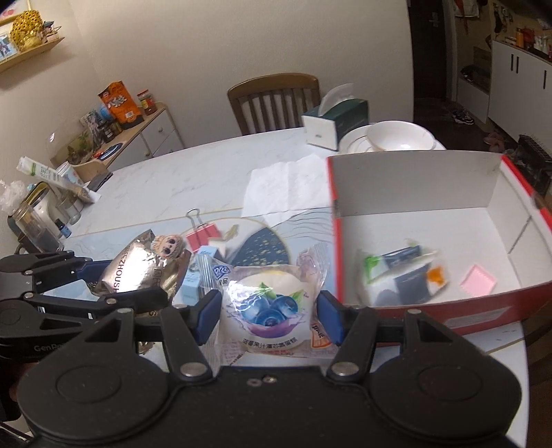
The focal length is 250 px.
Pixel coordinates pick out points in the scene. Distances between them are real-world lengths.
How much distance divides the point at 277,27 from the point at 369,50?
44.2cm

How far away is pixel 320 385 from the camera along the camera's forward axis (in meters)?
0.052

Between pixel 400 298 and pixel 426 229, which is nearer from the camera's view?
pixel 400 298

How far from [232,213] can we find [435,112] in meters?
2.743

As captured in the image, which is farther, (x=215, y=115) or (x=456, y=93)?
(x=456, y=93)

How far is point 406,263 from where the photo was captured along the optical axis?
24.4cm

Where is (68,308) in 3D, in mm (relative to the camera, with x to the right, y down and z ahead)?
(-122, 44, 115)

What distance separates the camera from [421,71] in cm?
206.6

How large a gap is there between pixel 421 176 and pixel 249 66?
1.081m

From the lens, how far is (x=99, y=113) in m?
1.057

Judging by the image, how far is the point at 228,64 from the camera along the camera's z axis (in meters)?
1.035

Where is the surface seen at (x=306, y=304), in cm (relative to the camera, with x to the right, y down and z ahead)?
(1.9, 3.6, 13.1)

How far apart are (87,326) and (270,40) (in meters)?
1.265

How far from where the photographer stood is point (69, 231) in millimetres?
584

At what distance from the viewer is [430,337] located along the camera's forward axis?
73 millimetres

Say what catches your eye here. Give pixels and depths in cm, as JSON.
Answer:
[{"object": "orange carton", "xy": [120, 103], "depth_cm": 98.3}, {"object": "low cabinet", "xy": [151, 134], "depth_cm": 108.3}]

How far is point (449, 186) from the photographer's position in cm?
31.2
